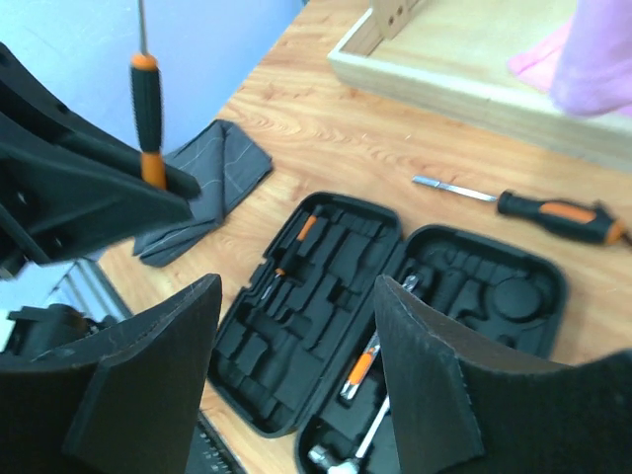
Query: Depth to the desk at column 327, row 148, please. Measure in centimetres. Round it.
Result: 55cm.
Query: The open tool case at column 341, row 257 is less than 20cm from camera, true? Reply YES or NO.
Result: NO.
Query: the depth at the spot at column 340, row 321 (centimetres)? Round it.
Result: 38cm.
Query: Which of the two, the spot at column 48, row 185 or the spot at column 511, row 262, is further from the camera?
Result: The spot at column 511, row 262.
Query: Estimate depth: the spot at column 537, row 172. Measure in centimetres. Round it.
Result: 38cm.
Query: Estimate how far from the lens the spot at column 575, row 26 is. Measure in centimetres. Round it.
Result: 18cm.
